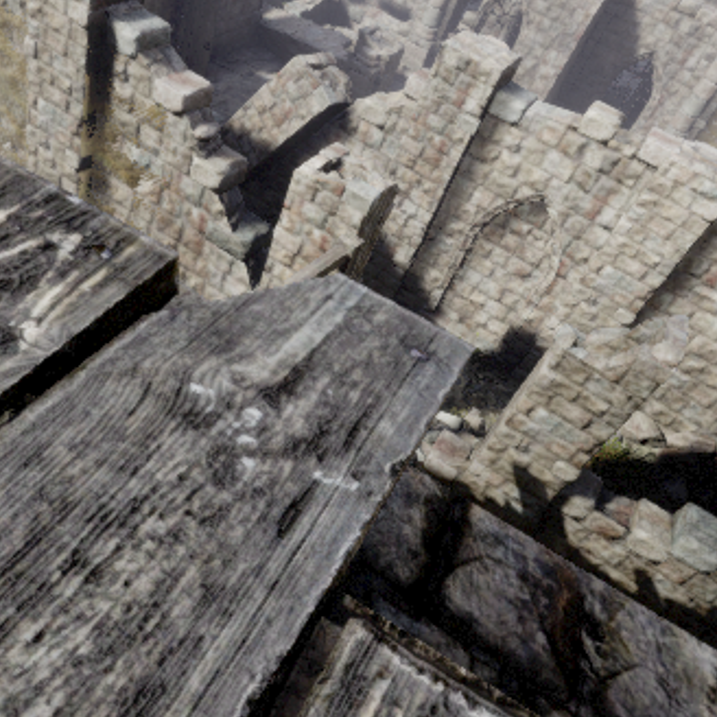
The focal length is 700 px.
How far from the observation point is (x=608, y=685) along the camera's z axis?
1.72 m

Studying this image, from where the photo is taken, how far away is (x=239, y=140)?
54.4 feet

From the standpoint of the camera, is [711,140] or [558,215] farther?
[711,140]

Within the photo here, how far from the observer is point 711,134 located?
25.3 m

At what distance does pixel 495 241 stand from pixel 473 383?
323cm

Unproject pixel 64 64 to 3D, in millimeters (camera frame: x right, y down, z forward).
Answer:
(-4949, -4945, 11207)

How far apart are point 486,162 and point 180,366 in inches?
561

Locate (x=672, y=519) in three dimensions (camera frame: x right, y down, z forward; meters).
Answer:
(5.05, 2.58, 11.88)

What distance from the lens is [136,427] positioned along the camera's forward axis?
45.1 inches

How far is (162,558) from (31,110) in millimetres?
13372

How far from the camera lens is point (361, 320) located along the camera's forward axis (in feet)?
4.84

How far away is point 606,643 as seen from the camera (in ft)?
5.90

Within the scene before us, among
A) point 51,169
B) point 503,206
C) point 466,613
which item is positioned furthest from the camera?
point 503,206

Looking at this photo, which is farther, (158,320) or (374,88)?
(374,88)

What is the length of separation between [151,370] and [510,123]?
45.7 ft

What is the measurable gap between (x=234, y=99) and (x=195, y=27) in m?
2.38

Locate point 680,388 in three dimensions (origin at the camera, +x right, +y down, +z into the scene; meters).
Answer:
(6.78, 0.58, 15.38)

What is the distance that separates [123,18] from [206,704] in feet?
39.6

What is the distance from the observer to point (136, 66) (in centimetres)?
1099

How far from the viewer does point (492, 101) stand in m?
13.8

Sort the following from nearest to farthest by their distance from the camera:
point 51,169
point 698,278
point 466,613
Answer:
1. point 466,613
2. point 51,169
3. point 698,278

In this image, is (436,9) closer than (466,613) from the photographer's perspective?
No

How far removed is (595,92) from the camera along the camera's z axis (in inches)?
1033
